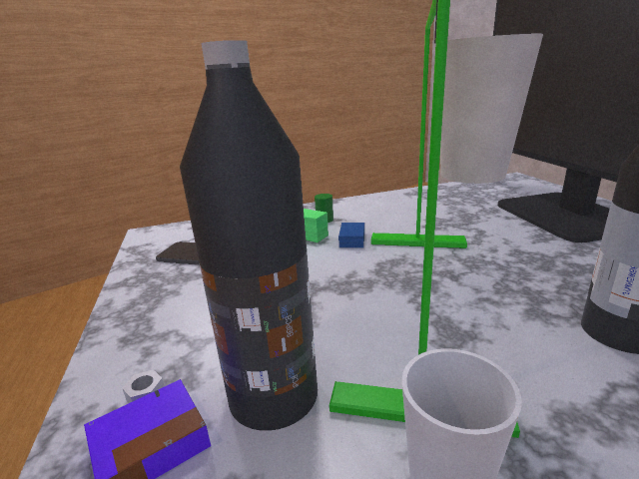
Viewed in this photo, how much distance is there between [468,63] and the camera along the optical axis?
0.894ft

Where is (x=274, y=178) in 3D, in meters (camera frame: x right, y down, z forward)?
(-0.031, -0.041, 0.263)

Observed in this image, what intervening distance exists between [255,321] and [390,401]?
0.151m

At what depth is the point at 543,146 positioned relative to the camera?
0.781 meters

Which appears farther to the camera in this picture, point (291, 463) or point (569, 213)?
point (569, 213)

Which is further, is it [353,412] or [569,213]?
[569,213]

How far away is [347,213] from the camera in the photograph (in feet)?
2.767

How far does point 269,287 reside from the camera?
29.0 centimetres

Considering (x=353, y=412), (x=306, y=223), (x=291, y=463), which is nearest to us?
(x=291, y=463)

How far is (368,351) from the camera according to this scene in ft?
1.421

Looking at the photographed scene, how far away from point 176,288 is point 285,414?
31.6cm

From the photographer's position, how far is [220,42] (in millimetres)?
247

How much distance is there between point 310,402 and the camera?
1.183 ft

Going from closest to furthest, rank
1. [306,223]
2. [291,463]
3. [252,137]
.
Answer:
1. [252,137]
2. [291,463]
3. [306,223]

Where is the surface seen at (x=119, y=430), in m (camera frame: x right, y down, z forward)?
(-0.166, 0.158, 0.323)

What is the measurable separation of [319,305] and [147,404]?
24.0cm

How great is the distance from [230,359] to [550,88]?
0.771 m

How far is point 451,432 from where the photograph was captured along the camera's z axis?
20.8 centimetres

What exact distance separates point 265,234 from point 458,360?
15.8 cm

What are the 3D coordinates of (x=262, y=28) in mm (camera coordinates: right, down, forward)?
(-377, -1388, 2562)

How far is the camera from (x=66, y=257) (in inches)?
91.60

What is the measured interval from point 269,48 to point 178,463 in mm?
2749

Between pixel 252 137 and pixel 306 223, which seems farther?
pixel 306 223
